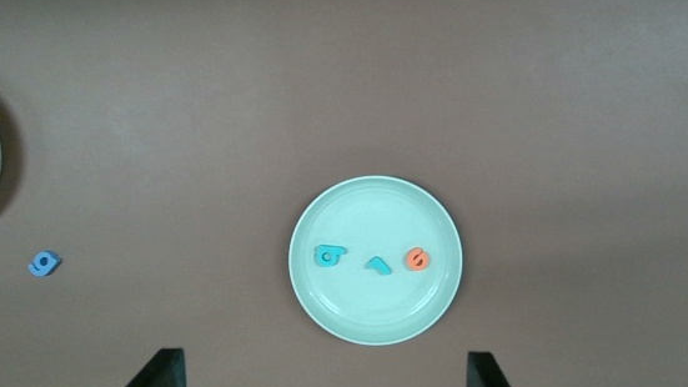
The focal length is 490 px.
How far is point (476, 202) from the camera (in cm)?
57.3
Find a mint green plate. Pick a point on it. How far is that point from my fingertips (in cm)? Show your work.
Where the fingertips would meet: pixel (330, 362), depth: about 16.4 cm
Mint green plate: pixel (375, 216), depth: about 57.3 cm
Forward = object depth - fingertip depth = 57.3 - 16.4 = 40.9 cm
Right of the fingertips: about 2.6 cm
Down from the fingertips: about -2.5 cm
Distance = sqrt(forward^2 + right^2 + down^2) = sqrt(40.9^2 + 2.6^2 + (-2.5)^2) = 41.1 cm
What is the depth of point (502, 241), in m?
0.576
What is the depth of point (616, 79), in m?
0.558
